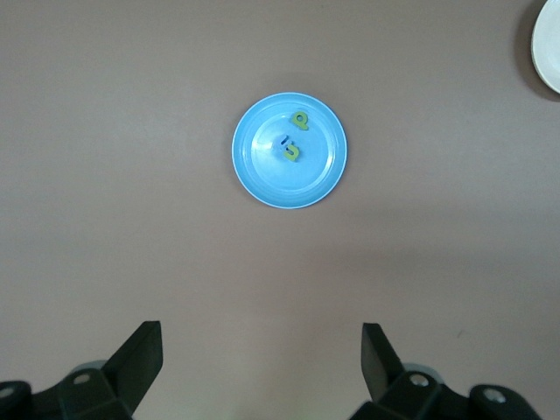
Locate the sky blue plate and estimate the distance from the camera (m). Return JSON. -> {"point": [262, 176], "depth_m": 0.62}
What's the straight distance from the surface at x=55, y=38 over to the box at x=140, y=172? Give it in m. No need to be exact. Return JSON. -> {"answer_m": null}
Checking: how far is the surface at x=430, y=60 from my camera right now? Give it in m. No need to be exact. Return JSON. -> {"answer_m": 0.59}
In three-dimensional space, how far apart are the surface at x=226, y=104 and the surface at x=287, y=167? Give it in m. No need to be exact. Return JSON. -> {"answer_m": 0.16}
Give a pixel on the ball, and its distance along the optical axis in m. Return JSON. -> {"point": null, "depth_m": null}
